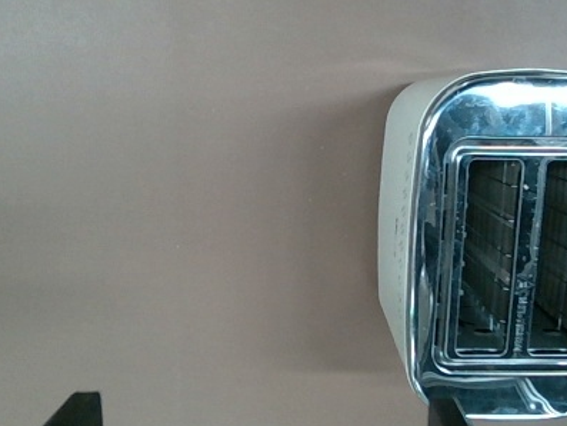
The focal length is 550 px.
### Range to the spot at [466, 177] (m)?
0.360

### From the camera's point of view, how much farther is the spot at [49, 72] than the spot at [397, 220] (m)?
0.108

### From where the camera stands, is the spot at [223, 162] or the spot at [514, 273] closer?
spot at [514, 273]

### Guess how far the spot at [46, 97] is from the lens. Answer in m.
0.538

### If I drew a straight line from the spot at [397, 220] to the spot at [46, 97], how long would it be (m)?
0.355

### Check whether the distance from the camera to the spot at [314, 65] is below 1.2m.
Yes.

